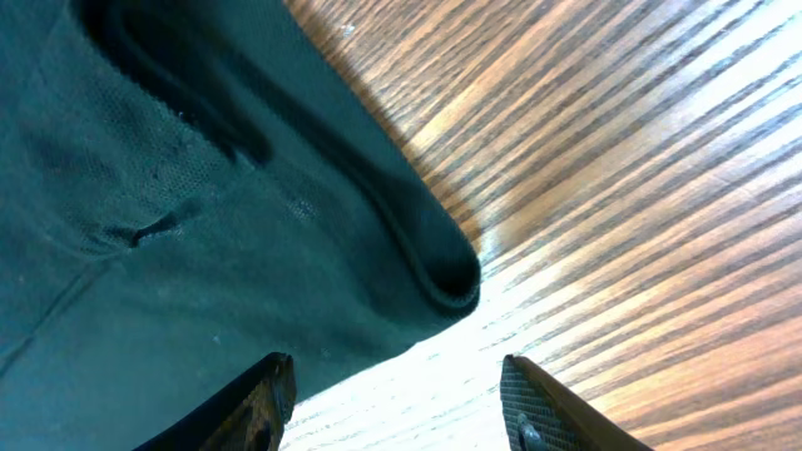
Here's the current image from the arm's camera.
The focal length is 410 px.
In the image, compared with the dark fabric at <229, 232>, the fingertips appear lower.
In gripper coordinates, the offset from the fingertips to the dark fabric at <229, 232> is 1.8 inches to the left, 0.9 inches up and 1.1 inches forward.
